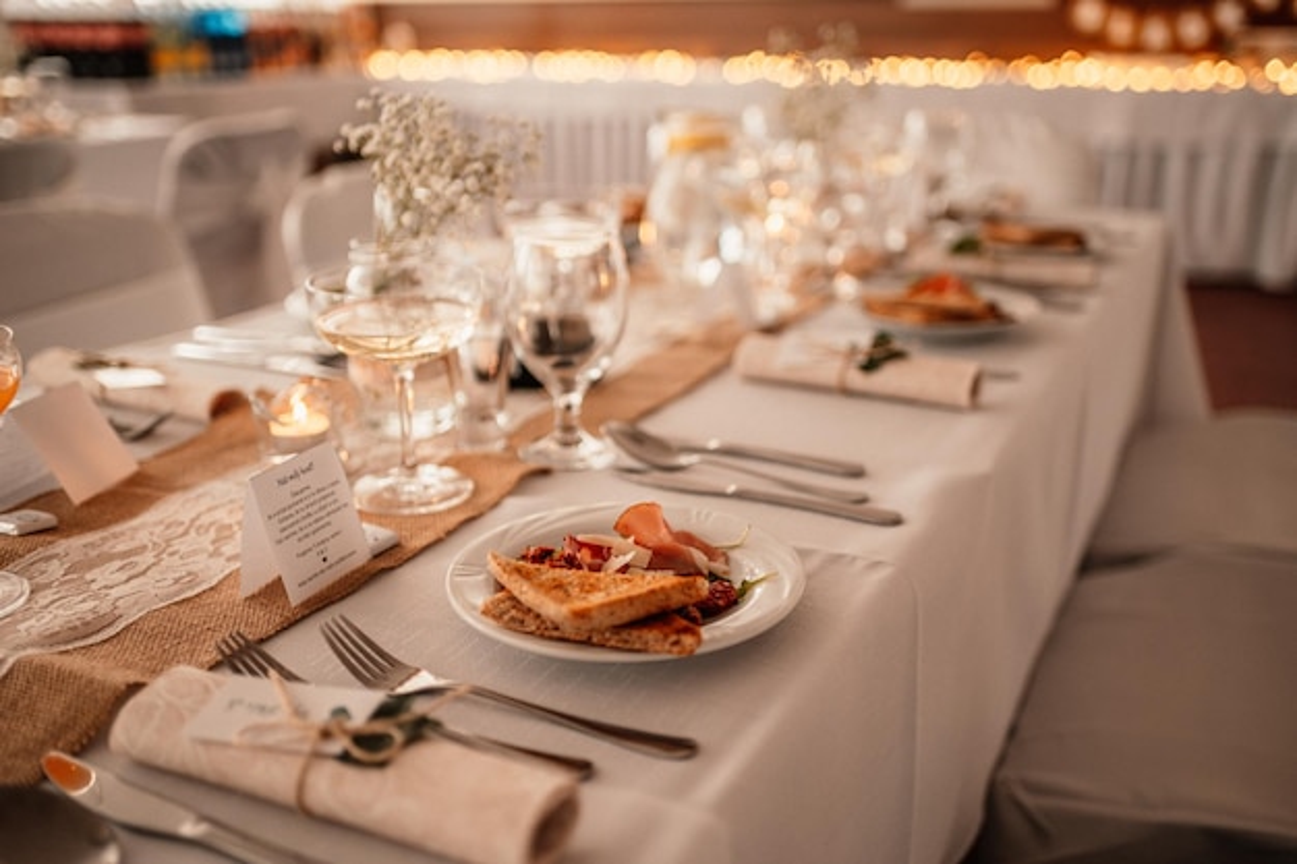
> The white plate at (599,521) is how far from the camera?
103.4 centimeters
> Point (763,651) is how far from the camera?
91.8 centimeters
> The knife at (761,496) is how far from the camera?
112.0 centimeters
